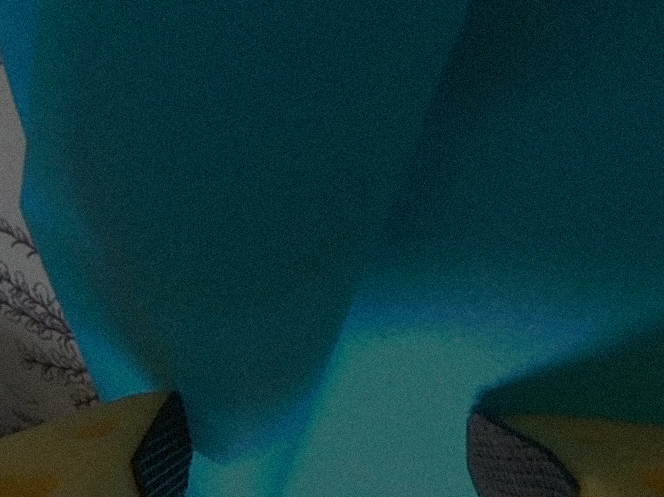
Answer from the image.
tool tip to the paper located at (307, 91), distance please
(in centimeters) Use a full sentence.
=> Right now, the paper located at (307, 91) is 4.9 centimetres from the gripper tips.
